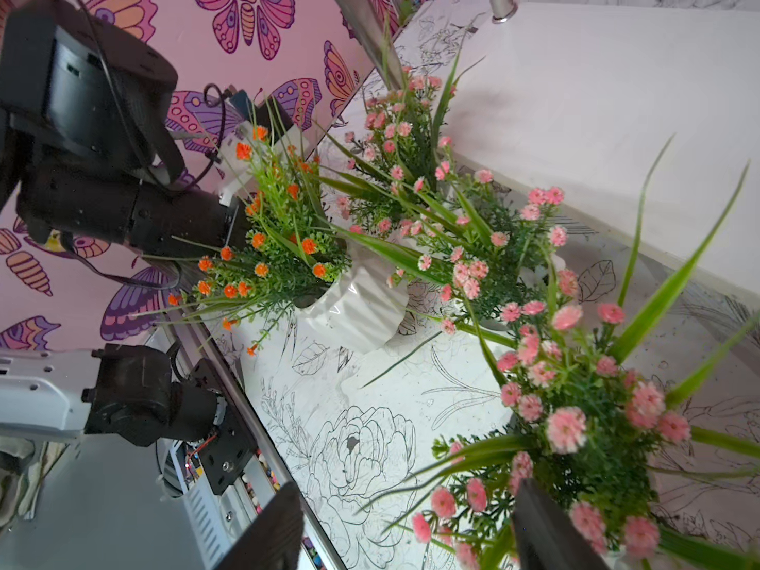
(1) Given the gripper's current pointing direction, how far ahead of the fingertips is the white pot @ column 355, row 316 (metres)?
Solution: Approx. 0.20 m.
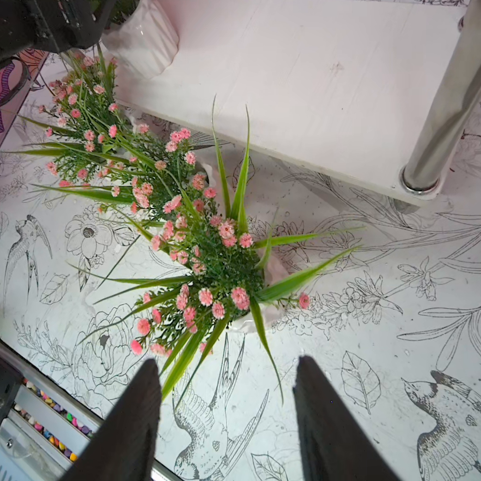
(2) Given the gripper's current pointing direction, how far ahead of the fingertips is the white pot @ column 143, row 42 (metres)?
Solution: Approx. 0.38 m.
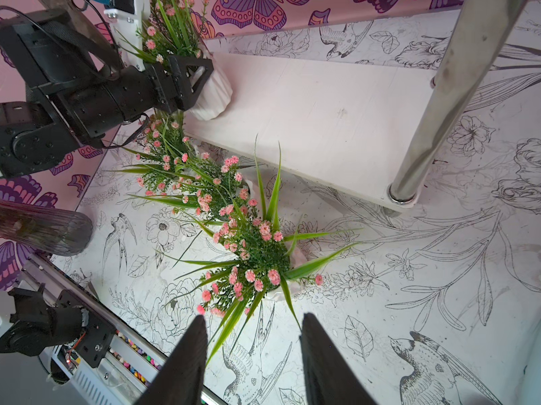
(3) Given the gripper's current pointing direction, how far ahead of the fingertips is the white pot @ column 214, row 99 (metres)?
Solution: Approx. 0.40 m.
